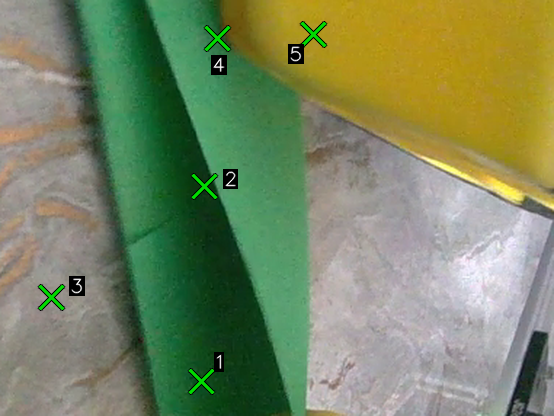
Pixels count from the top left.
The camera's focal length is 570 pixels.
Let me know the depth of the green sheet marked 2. approx. 7.4 centimeters
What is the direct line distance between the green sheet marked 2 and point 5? approx. 2.4 centimeters
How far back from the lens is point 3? approx. 6.2 centimeters
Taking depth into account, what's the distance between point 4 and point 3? approx. 3.7 centimeters
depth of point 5 approx. 6.3 centimeters
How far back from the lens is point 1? approx. 7.8 centimeters
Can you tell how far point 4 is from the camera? approx. 7.2 centimeters
